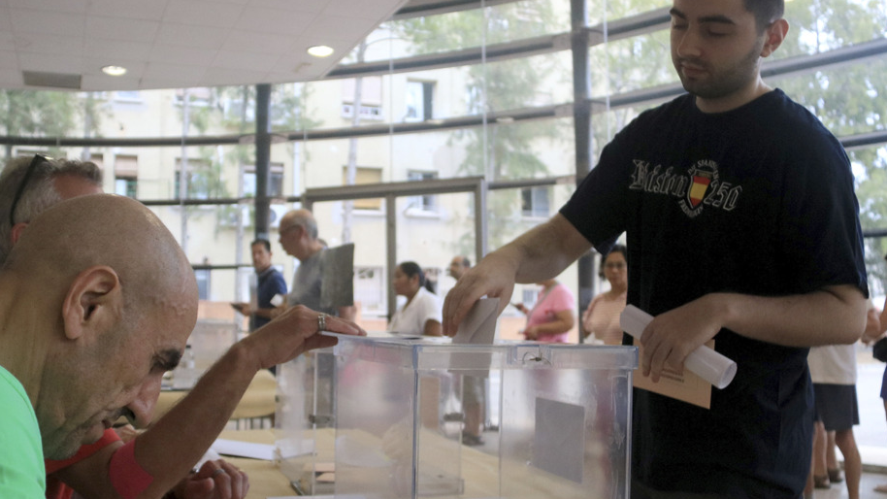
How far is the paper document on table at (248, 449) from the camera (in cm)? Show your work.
Endpoints: (212, 446), (276, 453)
Actual span ≈ 16.6 cm
Span in pixels = sqrt((276 - 212)^2 + (453 - 446)^2) = 64 px
Focal length ≈ 790 px
Depth = focal length * actual span / span in pixels = 790 * 16.6 / 64 = 204.9 cm
